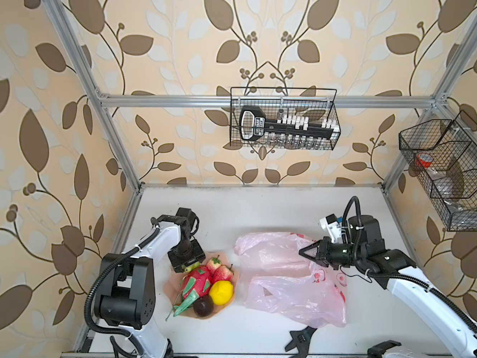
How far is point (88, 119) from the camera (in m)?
0.93
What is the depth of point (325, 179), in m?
1.23
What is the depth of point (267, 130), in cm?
86.6
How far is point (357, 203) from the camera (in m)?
0.62
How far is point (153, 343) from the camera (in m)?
0.60
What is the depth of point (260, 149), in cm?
111.0
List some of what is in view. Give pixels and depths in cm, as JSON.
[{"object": "dark purple mangosteen", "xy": [203, 306], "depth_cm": 78.4}, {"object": "yellow lemon", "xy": [221, 292], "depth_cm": 82.6}, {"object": "black socket set holder", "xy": [254, 125], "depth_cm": 85.6}]
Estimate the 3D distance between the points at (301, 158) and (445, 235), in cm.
59.9
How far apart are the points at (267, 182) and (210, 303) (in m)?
0.65
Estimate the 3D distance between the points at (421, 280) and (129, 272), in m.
0.57
